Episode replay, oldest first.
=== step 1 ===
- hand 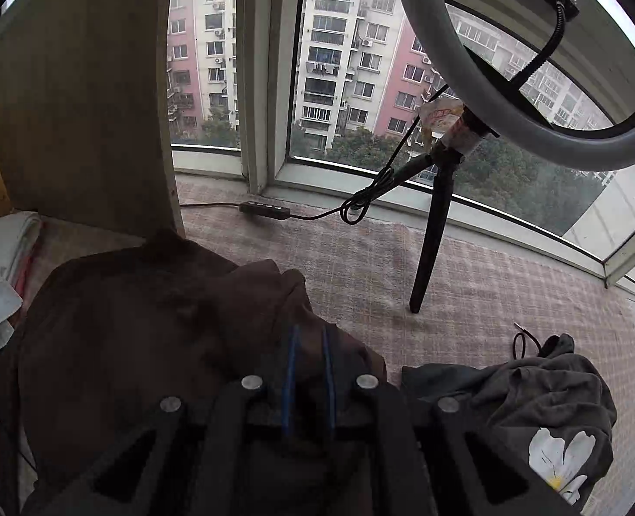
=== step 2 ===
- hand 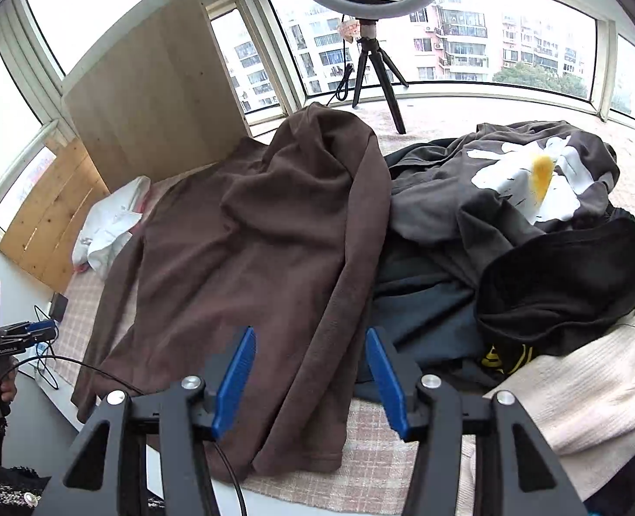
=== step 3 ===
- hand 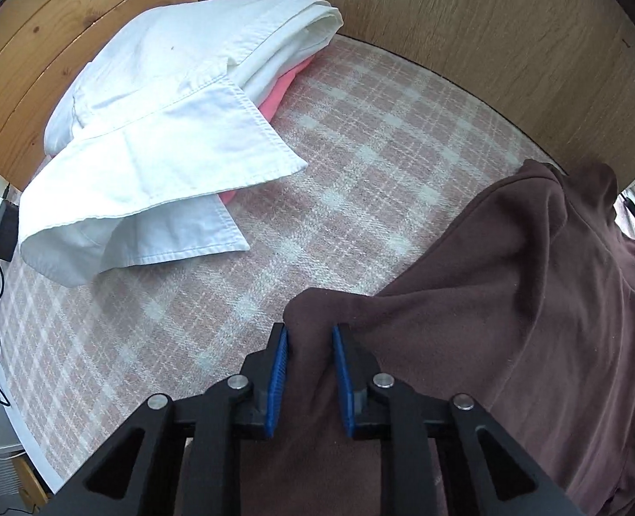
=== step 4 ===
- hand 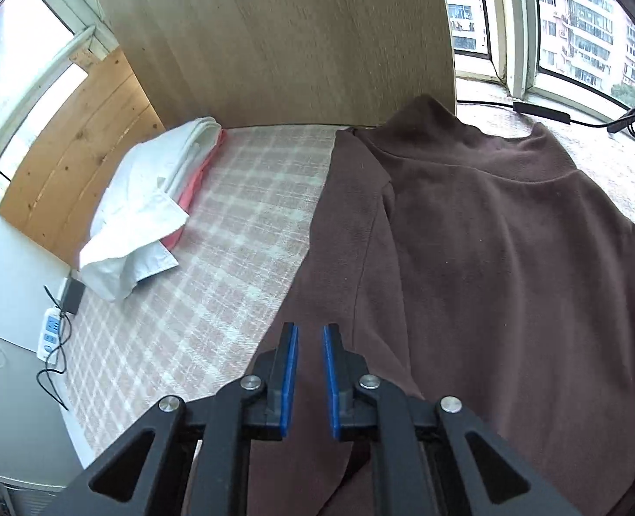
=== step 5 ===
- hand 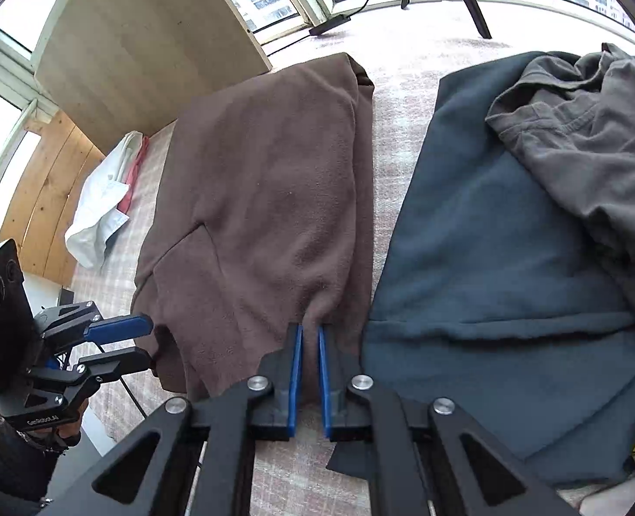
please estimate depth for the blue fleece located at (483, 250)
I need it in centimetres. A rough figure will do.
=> 12 cm.
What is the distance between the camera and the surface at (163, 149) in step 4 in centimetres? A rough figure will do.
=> 31 cm.
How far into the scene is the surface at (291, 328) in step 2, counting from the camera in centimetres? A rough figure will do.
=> 26 cm.
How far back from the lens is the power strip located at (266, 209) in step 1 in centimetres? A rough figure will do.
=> 33 cm.
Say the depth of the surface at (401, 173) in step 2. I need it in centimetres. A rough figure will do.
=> 31 cm.
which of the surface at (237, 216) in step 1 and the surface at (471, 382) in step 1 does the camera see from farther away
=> The surface at (237, 216) in step 1.
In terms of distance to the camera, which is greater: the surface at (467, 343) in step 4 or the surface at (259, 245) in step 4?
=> The surface at (259, 245) in step 4.
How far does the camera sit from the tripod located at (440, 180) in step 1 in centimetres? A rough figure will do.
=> 23 cm.
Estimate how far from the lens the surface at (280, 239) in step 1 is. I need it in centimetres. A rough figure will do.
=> 34 cm.
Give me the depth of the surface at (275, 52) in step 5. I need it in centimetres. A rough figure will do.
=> 34 cm.
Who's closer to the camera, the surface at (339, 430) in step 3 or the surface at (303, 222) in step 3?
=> The surface at (339, 430) in step 3.
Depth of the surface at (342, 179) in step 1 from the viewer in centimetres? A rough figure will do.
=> 38 cm.
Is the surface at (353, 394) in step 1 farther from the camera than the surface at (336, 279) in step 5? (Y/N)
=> N.
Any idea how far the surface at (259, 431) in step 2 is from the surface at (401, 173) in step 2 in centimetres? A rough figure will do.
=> 33 cm.
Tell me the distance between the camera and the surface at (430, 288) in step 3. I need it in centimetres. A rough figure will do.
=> 13 cm.
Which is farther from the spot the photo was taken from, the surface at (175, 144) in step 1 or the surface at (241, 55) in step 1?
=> The surface at (175, 144) in step 1.
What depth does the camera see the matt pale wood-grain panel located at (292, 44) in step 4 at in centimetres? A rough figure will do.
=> 21 cm.
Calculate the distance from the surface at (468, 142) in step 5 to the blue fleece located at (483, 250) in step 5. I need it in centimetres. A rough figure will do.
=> 8 cm.
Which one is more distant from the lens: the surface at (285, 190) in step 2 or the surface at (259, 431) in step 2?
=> The surface at (285, 190) in step 2.
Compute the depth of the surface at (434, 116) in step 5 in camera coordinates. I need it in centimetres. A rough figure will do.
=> 17 cm.
